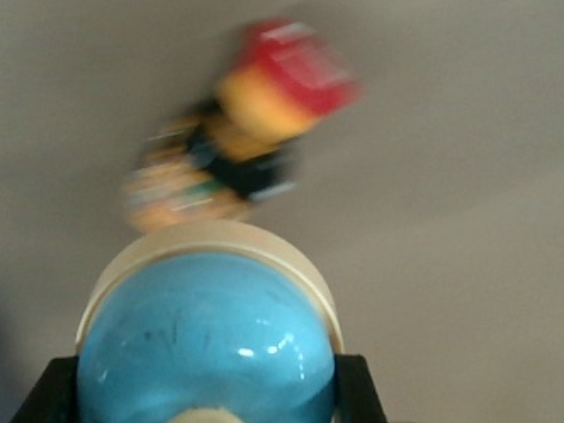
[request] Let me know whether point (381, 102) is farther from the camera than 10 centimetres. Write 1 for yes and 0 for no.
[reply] 1
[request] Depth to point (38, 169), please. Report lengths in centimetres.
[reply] 24.3 centimetres
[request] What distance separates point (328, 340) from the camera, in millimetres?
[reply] 148 millimetres
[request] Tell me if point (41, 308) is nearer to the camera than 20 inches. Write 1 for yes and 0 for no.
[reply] 1
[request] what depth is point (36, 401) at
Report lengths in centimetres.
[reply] 13.6 centimetres
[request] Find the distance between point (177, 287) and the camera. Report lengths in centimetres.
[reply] 13.6 centimetres
